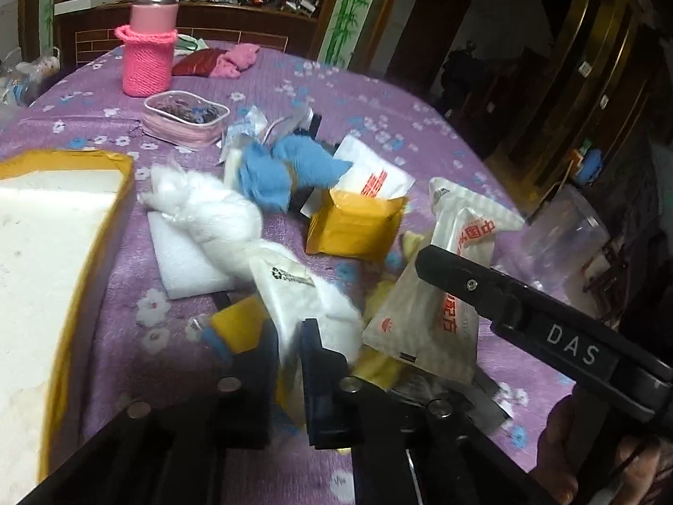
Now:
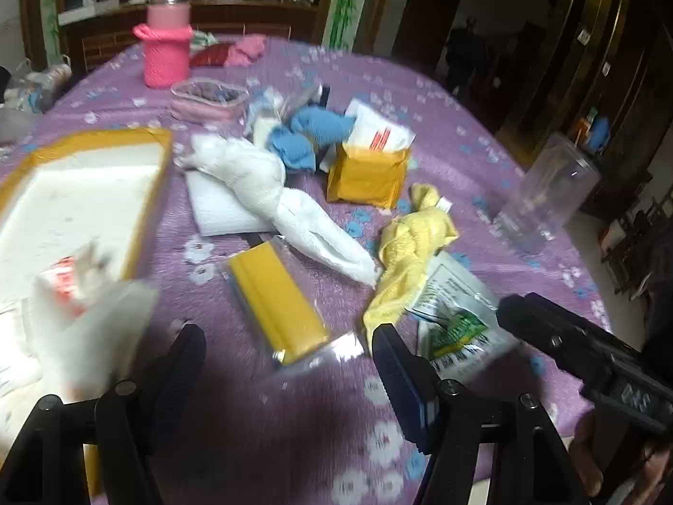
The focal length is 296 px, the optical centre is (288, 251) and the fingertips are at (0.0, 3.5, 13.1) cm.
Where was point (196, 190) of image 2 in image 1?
[156, 234]
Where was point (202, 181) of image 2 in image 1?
[163, 225]
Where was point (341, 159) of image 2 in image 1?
[327, 209]
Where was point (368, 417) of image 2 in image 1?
out of view
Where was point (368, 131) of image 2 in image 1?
[361, 173]
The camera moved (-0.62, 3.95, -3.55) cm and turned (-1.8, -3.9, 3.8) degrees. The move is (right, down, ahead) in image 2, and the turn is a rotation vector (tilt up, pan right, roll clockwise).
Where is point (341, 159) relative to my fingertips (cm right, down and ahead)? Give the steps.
Same point in image 1: (327, 209)
Lens distortion: too large to triangulate
Depth by eye: about 24.4 cm
Right of the camera: about 4.6 cm
Down from the camera: about -7.9 cm
Offset = (right, down, depth) - fingertips = (4.6, -7.9, 24.4) - (0.0, 3.5, 13.1) = (4.6, -11.4, 11.3) cm
Would the fingertips close on that exact spot? no
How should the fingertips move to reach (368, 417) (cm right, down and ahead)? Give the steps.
Same point in image 1: out of view, so can't triangulate
Depth by eye: about 15.5 cm
Right of the camera: about 4.9 cm
Down from the camera: about 10.1 cm
Offset = (right, down, depth) - fingertips = (4.9, 10.1, 15.5) - (0.0, 3.5, 13.1) = (4.9, 6.6, 2.4) cm
Would the fingertips close on that exact spot? no
